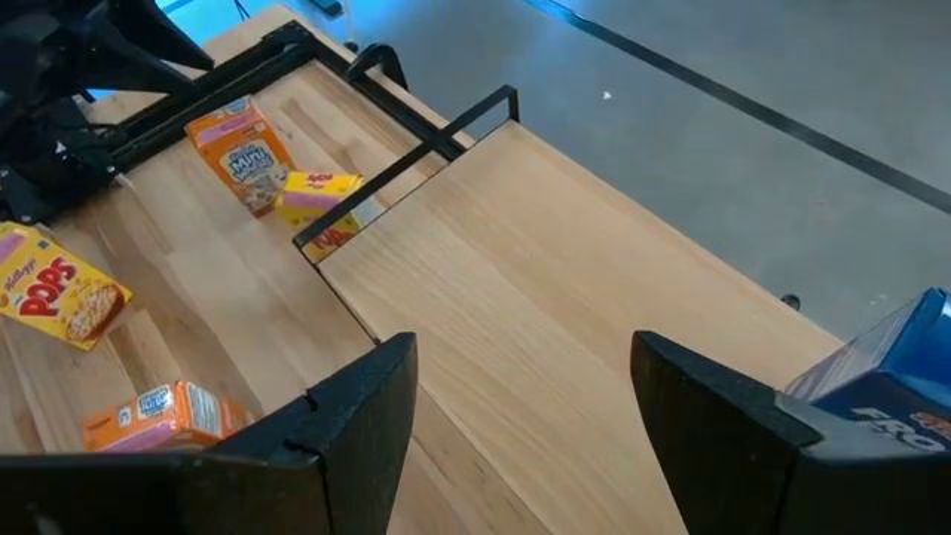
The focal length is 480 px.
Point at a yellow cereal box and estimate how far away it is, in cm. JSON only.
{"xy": [61, 296], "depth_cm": 46.5}
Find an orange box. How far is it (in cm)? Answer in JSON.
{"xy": [176, 418], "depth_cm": 32.6}
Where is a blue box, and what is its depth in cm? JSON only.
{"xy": [880, 384], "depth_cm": 15.9}
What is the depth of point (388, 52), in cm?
66.6
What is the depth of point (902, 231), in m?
1.43
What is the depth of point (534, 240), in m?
0.34
